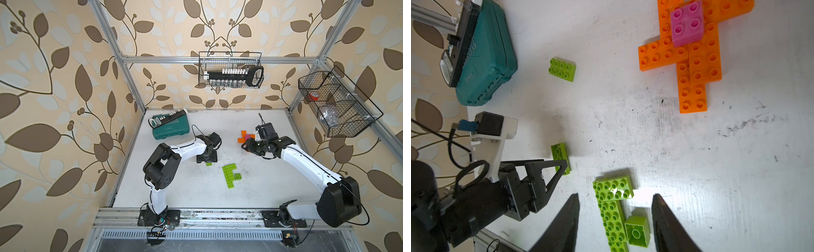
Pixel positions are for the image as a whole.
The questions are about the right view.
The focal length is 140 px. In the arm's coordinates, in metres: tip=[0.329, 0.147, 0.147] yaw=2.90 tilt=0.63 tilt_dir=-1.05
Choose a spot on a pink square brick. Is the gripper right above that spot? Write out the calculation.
Pink square brick: pixel (686, 23)
Where the gripper would land: (657, 155)
Gap right in the image ≈ 0.038 m
Gap up in the image ≈ 0.158 m
Image right, in the arm's axes = (cos(yaw), sin(yaw)) = (cos(2.90), sin(2.90)) = (-0.971, 0.239)
Image up, in the arm's axes = (-sin(yaw), cos(yaw)) = (-0.239, -0.971)
Move = gap right × image right + gap up × image up = 0.038 × (-0.971, 0.239) + 0.158 × (-0.239, -0.971) = (-0.075, -0.144) m
Goal = tip + move = (0.329, 0.147) + (-0.075, -0.144) = (0.254, 0.003) m
Length of the move = √((-0.075)² + (-0.144)²) = 0.162 m
Lined up (within 0.02 m)? 0.162 ≥ 0.02, so no
